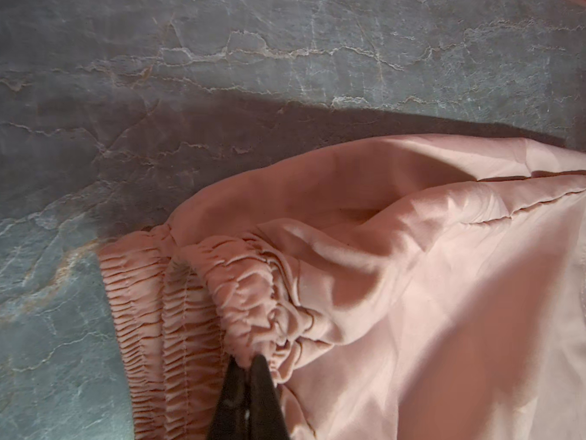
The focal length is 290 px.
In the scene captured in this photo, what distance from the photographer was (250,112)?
0.204 meters

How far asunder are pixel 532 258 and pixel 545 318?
0.050 m

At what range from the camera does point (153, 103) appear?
0.557ft

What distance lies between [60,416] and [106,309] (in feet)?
0.185

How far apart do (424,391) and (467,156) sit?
0.593 ft

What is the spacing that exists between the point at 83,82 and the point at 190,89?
0.207ft

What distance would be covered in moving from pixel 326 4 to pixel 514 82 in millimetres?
257

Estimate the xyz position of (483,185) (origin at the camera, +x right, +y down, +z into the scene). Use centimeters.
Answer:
(14.7, -2.7, 25.7)

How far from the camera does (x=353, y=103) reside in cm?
25.2

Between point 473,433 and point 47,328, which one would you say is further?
point 473,433

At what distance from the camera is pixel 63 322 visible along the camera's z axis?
0.146 m

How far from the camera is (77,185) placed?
0.148 metres

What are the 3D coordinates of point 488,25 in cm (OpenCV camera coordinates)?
(20.8, -19.9, 34.8)

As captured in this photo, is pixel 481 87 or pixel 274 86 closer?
pixel 274 86

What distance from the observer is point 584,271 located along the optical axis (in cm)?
37.0

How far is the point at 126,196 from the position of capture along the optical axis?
0.532 feet

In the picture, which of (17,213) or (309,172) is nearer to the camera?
(17,213)

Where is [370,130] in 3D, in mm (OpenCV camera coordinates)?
(64, -72, 260)

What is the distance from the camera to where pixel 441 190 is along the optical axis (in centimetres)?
21.7

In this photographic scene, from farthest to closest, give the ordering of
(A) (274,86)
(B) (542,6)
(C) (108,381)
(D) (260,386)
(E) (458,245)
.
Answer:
(B) (542,6), (E) (458,245), (A) (274,86), (C) (108,381), (D) (260,386)

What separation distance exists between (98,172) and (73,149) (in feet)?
0.057

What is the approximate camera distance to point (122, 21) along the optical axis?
6.32 inches

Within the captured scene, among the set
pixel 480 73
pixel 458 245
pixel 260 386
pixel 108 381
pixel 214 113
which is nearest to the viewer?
pixel 260 386
